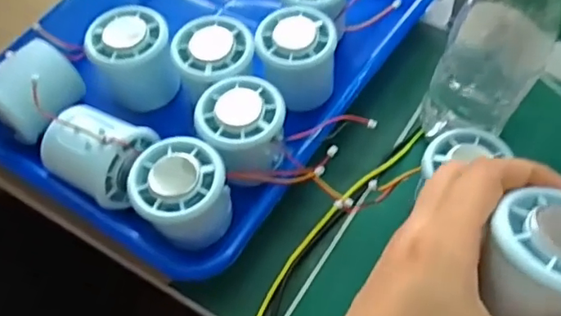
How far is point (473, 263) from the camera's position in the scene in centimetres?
20.8

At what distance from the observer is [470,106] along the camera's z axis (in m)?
0.368

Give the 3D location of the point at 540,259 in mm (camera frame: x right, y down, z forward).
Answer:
(97, 38, 201)

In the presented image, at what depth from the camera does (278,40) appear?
39.3 centimetres

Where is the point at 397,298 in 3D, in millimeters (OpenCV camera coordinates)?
(45, 54, 211)

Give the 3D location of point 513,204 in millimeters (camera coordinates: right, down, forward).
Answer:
(95, 19, 221)

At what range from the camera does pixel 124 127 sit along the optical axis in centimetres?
37.1

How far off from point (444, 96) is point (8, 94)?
0.965ft

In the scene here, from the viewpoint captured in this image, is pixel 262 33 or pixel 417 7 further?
pixel 417 7

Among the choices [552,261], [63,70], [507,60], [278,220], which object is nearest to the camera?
[552,261]

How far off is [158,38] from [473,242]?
0.904ft

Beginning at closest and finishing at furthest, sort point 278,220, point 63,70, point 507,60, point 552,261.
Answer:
1. point 552,261
2. point 507,60
3. point 278,220
4. point 63,70

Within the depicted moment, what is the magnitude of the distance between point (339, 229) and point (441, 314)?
185mm

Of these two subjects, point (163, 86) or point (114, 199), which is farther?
point (163, 86)

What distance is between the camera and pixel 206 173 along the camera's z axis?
346mm

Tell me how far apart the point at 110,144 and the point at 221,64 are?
0.091 metres

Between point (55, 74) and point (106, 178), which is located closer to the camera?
point (106, 178)

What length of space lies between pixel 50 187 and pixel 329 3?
230mm

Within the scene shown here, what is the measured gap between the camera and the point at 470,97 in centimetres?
36.8

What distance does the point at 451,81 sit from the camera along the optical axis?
1.220 ft

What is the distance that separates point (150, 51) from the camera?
15.80 inches

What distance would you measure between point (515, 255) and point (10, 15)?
2.042ft

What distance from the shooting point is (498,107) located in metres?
0.363
